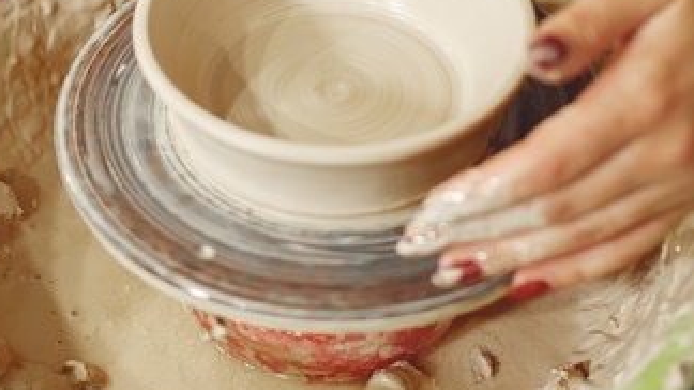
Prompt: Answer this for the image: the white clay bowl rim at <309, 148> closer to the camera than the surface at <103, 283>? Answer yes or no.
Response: yes

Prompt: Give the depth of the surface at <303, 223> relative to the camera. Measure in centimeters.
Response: about 81 cm

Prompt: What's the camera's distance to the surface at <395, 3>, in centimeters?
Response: about 91 cm

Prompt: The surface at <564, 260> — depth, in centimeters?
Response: about 77 cm

